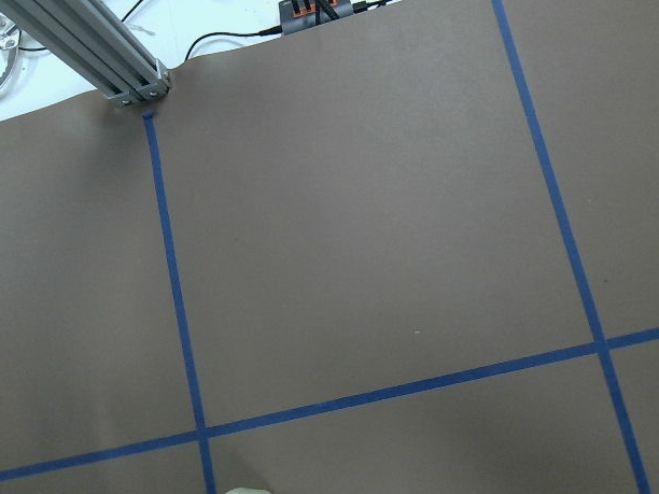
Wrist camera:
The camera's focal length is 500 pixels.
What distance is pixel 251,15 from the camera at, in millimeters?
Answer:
About 673 mm.
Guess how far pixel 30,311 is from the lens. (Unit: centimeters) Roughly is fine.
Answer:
About 55 cm.
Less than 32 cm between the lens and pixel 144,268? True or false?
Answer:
False.
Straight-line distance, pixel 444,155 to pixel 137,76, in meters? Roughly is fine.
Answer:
About 0.33 m.
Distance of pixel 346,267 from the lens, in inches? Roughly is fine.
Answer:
About 20 in.
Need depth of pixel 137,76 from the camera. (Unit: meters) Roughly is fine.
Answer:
About 0.53 m.
